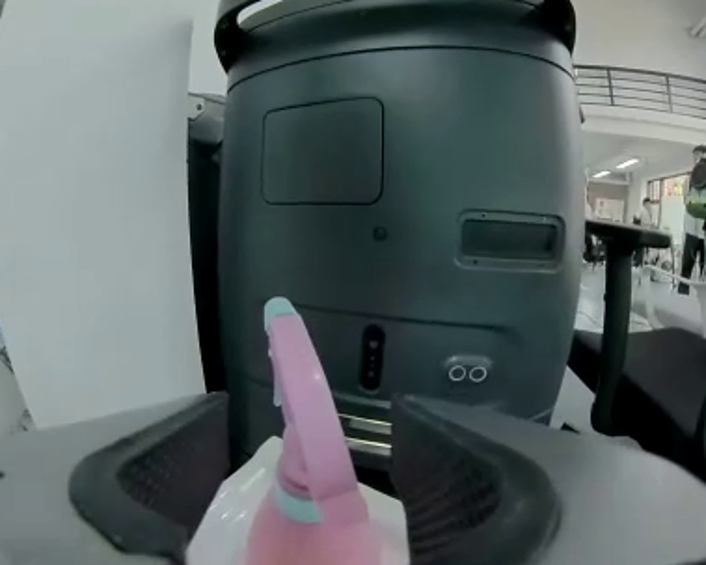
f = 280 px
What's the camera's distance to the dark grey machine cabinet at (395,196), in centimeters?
Somewhere near 29.5 centimeters.

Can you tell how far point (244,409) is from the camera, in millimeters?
The depth is 436 millimeters.

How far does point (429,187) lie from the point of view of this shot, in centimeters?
Somewhere near 28.7 centimeters.

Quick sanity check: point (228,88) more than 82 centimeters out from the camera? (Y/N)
N

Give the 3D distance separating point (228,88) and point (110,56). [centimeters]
18.1 centimeters

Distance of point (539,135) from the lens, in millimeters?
Roughly 258 millimeters.

